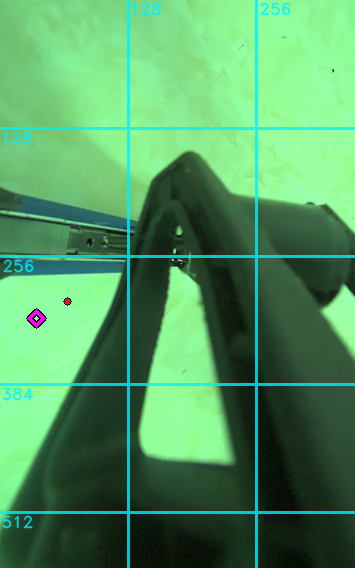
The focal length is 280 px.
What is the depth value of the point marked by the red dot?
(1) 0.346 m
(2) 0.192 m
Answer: (2)
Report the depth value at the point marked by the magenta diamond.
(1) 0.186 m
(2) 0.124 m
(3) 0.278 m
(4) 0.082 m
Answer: (1)
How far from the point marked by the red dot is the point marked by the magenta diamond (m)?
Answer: 0.020 m
